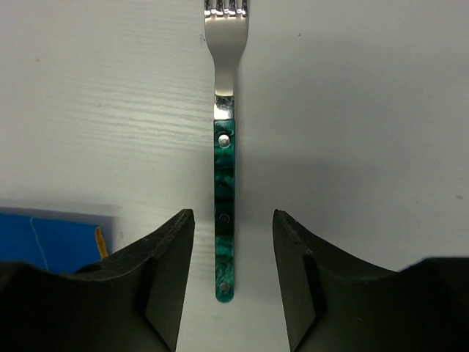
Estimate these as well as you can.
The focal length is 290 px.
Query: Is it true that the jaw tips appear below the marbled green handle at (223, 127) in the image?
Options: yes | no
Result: yes
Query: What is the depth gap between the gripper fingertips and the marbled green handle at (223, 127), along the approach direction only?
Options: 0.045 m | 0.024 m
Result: 0.045 m
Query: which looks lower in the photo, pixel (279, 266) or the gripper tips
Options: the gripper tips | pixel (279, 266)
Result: pixel (279, 266)
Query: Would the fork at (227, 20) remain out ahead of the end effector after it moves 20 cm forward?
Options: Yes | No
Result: No
